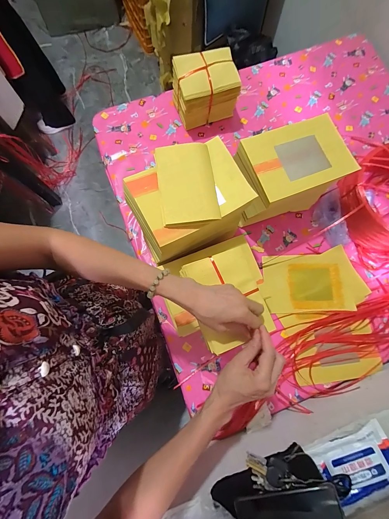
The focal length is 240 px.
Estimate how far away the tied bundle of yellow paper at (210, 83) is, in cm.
70.4
